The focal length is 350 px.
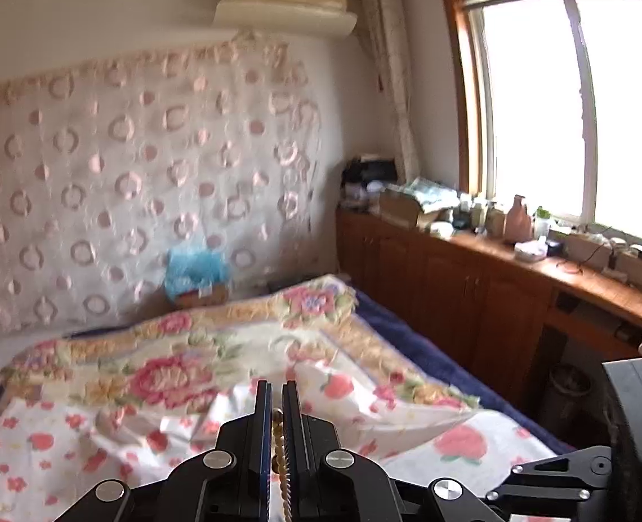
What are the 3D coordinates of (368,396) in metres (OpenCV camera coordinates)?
(0.120, 0.319, 0.783)

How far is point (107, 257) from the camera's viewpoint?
5.507 feet

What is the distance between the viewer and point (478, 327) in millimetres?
1466

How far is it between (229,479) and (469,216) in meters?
1.951

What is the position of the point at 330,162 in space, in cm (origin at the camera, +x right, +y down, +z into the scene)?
(7.5, -65.7, 224.2)

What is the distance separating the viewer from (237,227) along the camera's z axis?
2.048 meters

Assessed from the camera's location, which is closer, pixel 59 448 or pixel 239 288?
pixel 59 448

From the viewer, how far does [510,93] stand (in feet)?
5.262

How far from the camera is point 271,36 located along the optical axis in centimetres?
183.0

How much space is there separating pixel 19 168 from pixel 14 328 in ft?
3.106

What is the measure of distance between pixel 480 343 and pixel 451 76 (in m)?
1.486

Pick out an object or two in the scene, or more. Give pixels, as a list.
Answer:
- wooden counter (588,283)

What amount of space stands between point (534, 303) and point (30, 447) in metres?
1.739

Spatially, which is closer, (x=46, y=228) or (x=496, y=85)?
(x=46, y=228)

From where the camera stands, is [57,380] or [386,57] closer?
[57,380]

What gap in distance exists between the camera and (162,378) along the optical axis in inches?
37.71

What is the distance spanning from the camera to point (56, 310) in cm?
156.1

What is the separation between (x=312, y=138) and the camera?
212.8 cm
